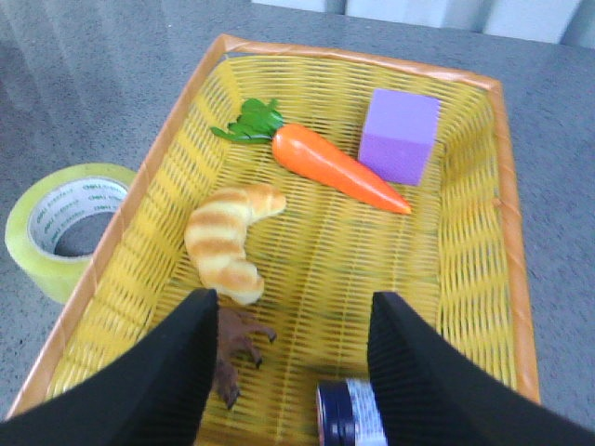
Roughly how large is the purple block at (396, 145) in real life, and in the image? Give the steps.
Real size ~ 7.9 cm
Endpoints: (389, 180), (407, 93)
Size in the image = sqrt((407 - 389)**2 + (180 - 93)**2) = 89 px
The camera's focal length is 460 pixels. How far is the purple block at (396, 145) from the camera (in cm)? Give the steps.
Distance = focal length * real size / size in the image = 460 * 7.9 / 89 = 40.8 cm
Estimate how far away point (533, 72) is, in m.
0.549
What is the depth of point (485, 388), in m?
0.074
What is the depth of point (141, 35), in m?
0.554
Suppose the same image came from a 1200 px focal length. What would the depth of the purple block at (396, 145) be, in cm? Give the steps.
Distance = focal length * real size / size in the image = 1200 * 7.9 / 89 = 106.5 cm
